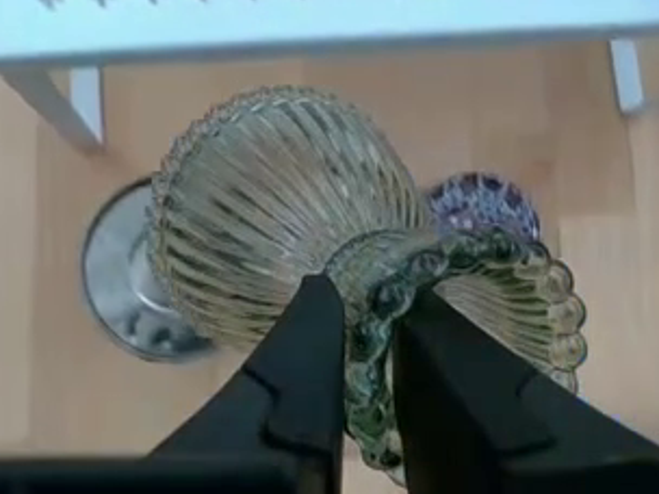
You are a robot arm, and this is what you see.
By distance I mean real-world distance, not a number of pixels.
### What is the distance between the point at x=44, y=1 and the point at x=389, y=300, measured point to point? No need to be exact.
The real-world distance between the point at x=44, y=1 and the point at x=389, y=300 is approximately 17 centimetres.

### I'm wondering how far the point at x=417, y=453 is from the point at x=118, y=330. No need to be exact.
A string stretched from the point at x=118, y=330 to the point at x=417, y=453 would measure 21 centimetres.

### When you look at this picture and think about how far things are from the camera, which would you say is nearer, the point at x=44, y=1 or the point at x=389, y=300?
Between the point at x=44, y=1 and the point at x=389, y=300, the one closer to the camera is the point at x=389, y=300.

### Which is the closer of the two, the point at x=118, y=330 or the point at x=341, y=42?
From the camera's viewpoint, the closer of the point at x=118, y=330 and the point at x=341, y=42 is the point at x=341, y=42.

